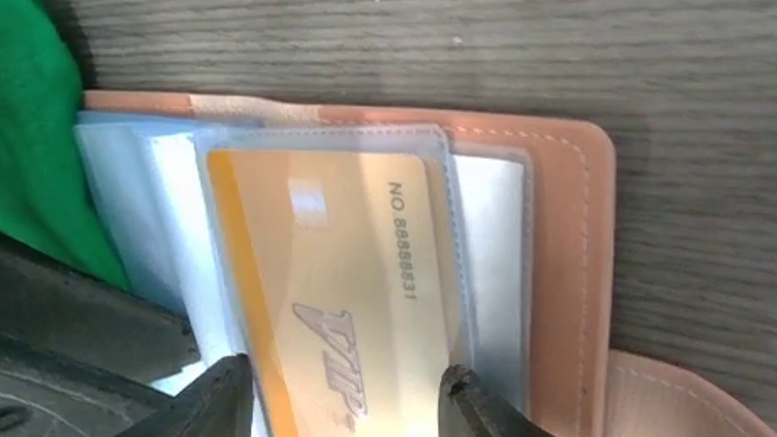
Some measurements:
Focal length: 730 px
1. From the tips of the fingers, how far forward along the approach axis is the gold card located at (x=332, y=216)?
Around 24 mm
